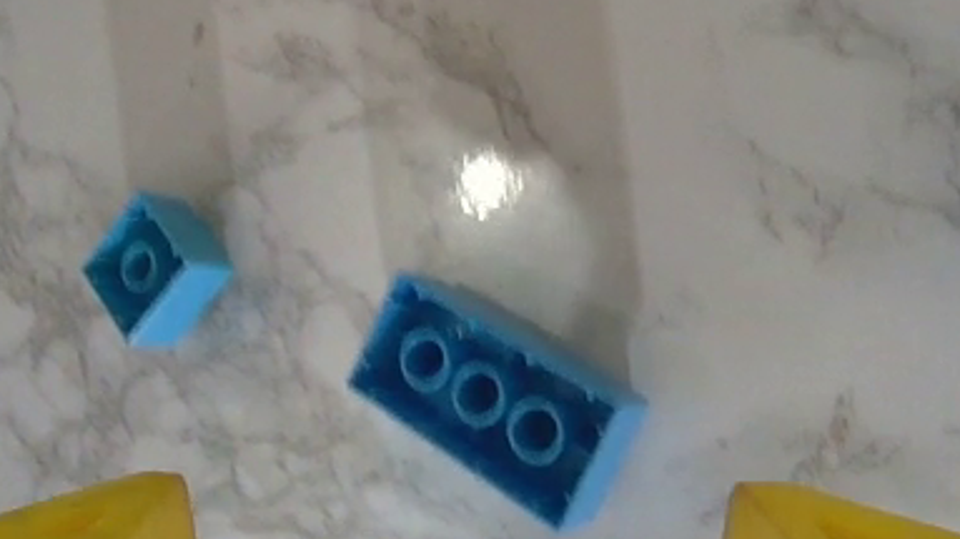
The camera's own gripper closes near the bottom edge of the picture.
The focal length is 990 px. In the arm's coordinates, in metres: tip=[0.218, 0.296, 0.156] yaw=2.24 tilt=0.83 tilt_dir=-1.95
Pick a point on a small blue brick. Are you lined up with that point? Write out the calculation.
Small blue brick: pixel (472, 377)
Going straight down, the gripper lands at: (775, 467)
Offset right in the picture ≈ -0.062 m
Offset up in the picture ≈ 0.020 m
Picture right, in the arm's axes = (cos(yaw), sin(yaw)) = (cos(2.24), sin(2.24)) = (-0.620, 0.784)
Picture up, in the arm's axes = (-sin(yaw), cos(yaw)) = (-0.784, -0.620)
Move = offset right * picture right + offset up * picture up = -0.062 * (-0.620, 0.784) + 0.020 * (-0.784, -0.620) = (0.023, -0.061) m
Goal = tip + move = (0.218, 0.296) + (0.023, -0.061) = (0.241, 0.235) m
Length of the move = sqrt(0.023^2 + (-0.061)^2) = 0.065 m
Lined up (within 0.02 m)? 0.065 >= 0.02, so no
